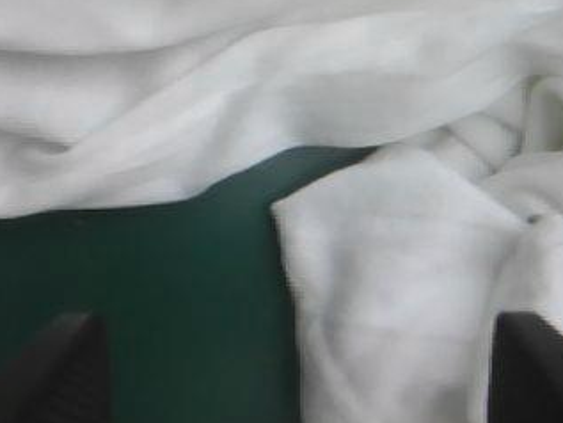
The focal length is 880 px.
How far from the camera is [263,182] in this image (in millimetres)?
204

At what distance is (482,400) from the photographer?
0.613ft

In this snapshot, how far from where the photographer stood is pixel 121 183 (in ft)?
0.61

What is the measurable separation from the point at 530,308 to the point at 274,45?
0.256 ft

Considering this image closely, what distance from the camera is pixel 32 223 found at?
0.20 m

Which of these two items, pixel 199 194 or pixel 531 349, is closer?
pixel 531 349

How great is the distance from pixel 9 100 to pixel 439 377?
4.17 inches

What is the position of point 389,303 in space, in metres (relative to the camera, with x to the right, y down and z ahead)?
(0.023, 0.020, 0.191)

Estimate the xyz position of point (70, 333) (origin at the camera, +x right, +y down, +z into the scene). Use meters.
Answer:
(-0.026, 0.015, 0.109)

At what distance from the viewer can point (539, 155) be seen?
0.655 ft

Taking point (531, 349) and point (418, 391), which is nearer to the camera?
point (531, 349)

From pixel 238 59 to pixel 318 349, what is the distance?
0.215 ft

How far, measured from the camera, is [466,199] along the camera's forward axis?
19.6 cm

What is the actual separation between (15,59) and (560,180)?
0.12 meters

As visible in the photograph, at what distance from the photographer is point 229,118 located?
0.615ft

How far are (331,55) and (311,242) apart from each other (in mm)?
42

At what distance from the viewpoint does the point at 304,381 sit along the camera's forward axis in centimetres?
20.1

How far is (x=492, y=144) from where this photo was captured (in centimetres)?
20.1

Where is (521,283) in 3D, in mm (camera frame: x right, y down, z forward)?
(52, 15, 191)

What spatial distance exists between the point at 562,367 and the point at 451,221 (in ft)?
0.32
